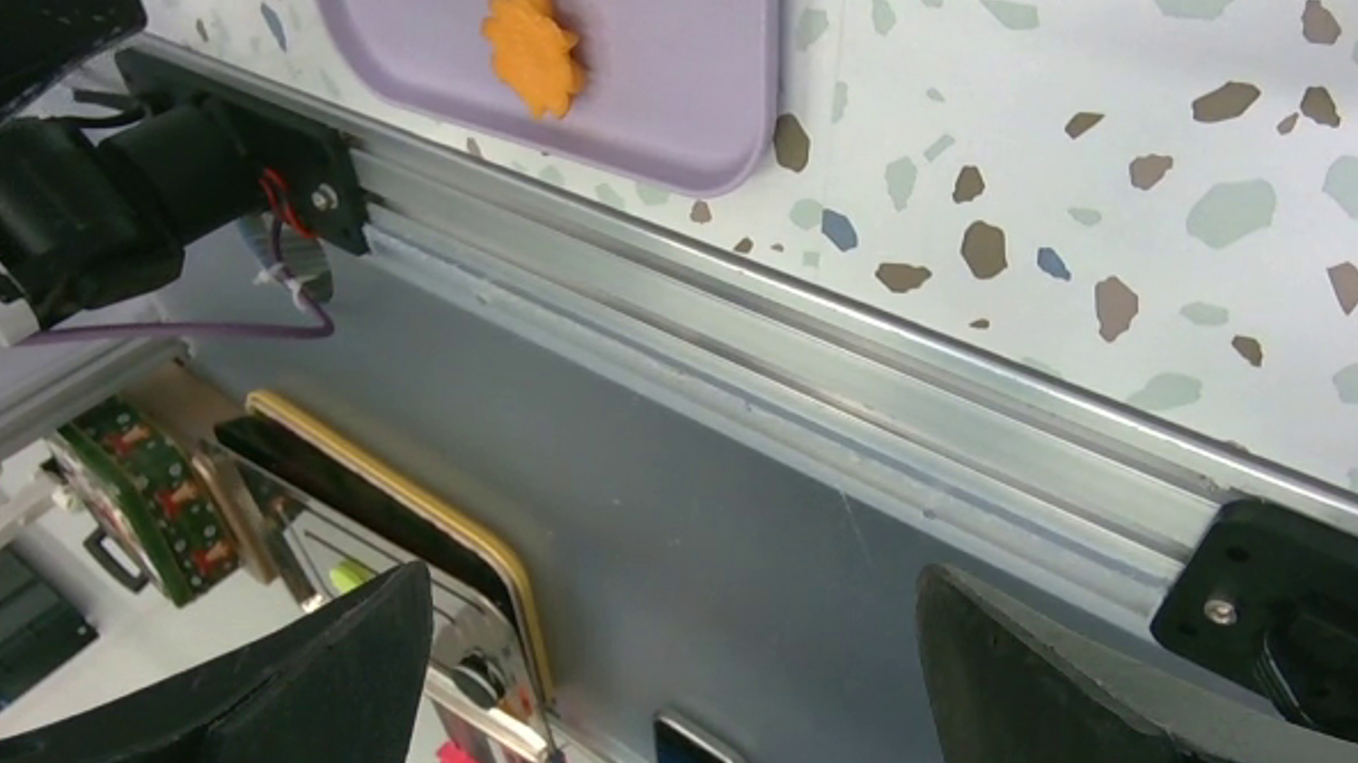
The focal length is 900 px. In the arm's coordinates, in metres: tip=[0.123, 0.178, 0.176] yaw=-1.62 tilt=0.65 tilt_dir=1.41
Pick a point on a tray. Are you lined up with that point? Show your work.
Tray: at (679, 21)
Going straight down, the gripper lands at: (1052, 175)
Gap right in the image ≈ -0.124 m
Gap up in the image ≈ 0.015 m
Image right, in the arm's axes = (cos(yaw), sin(yaw)) = (cos(-1.62), sin(-1.62)) = (-0.049, -0.999)
Image up, in the arm's axes = (-sin(yaw), cos(yaw)) = (0.999, -0.049)
Move = gap right · image right + gap up · image up = -0.124 · (-0.049, -0.999) + 0.015 · (0.999, -0.049) = (0.021, 0.123) m
Target = tip + move = (0.123, 0.178) + (0.021, 0.123) = (0.144, 0.301) m
Length of the move = √(0.021² + 0.123²) = 0.125 m
Lined up (within 0.02 m)? 0.125 ≥ 0.02, so no
